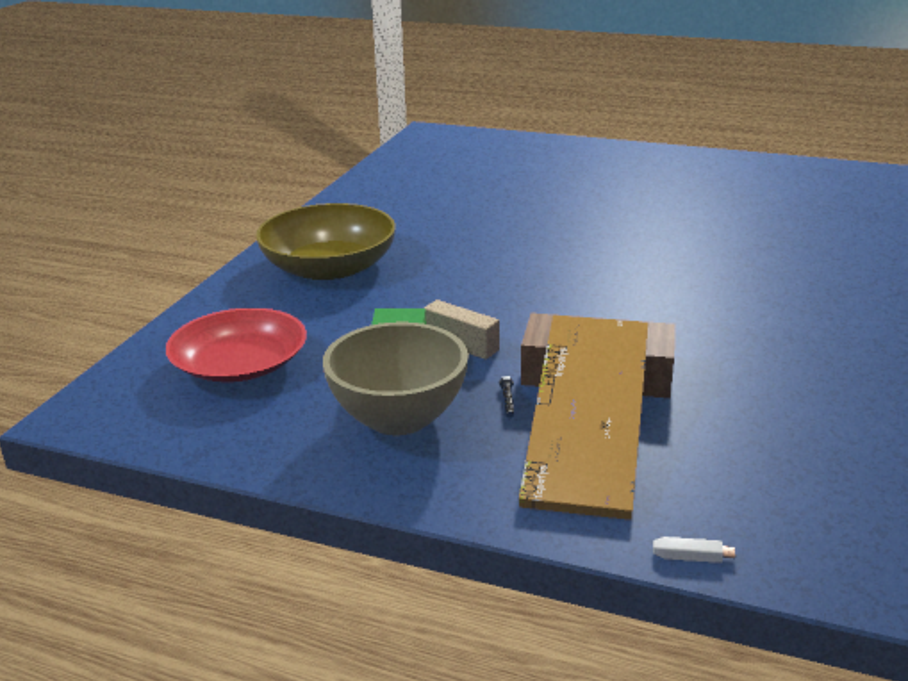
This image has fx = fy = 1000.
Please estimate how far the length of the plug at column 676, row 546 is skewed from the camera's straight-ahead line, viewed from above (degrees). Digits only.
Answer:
82
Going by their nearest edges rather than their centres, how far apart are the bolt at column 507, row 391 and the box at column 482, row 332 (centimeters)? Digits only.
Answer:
4.0
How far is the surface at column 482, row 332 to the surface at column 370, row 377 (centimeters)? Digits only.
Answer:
9.8
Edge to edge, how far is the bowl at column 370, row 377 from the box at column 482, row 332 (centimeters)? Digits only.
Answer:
5.3
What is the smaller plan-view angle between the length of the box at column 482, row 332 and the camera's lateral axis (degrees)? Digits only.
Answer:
37
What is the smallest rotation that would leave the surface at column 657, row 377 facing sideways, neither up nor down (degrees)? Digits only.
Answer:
0
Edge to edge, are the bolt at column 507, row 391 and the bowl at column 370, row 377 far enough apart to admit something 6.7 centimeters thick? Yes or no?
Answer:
no
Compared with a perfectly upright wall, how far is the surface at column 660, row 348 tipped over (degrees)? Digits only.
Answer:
88
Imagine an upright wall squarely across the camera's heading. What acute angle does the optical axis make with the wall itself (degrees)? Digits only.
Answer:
61
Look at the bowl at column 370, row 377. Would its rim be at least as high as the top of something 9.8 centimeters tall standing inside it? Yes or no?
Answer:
no
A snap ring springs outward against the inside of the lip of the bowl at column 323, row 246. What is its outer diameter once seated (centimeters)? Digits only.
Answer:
12.0
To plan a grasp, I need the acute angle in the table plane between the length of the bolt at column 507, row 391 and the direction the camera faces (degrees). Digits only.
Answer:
0
